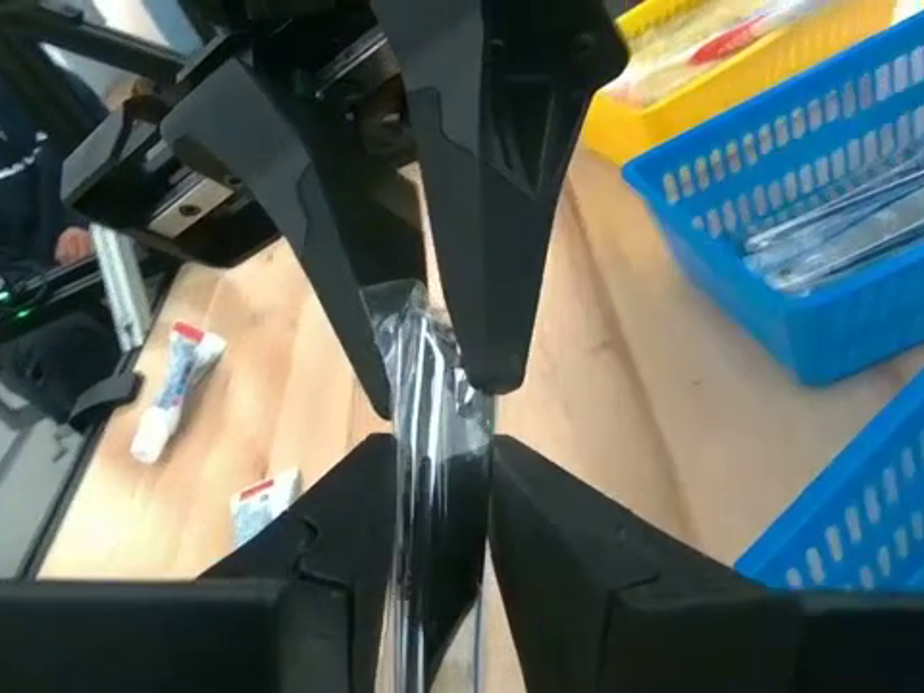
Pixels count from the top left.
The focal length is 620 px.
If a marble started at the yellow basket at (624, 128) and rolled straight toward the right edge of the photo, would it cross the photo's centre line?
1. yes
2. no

2

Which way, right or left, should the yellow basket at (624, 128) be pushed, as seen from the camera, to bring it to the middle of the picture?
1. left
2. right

1

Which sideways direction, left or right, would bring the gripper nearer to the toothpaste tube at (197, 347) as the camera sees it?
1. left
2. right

1

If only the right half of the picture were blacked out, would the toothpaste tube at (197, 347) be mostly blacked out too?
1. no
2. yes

1

